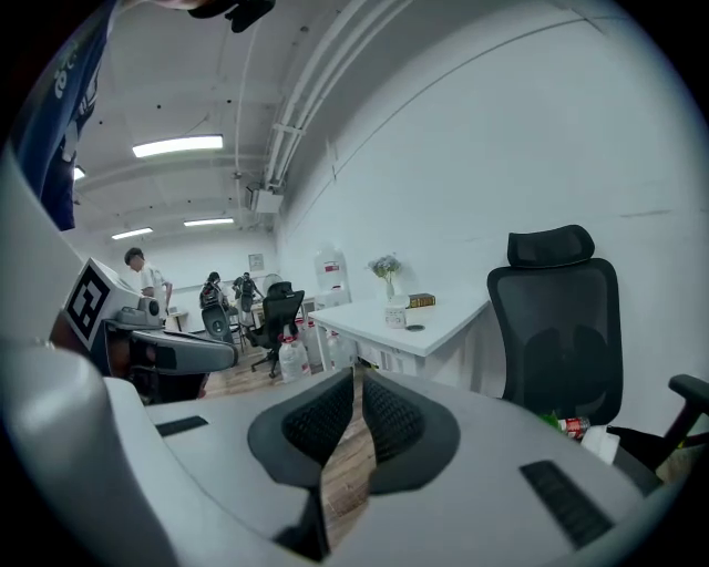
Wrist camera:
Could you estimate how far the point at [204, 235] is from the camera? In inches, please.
155.8 in
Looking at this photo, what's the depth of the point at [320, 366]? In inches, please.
77.3 in
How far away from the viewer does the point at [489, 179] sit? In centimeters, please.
62.6 cm
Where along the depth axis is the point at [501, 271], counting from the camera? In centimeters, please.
52.7 cm
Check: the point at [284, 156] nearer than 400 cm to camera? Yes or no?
Yes
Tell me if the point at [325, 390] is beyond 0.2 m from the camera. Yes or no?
No
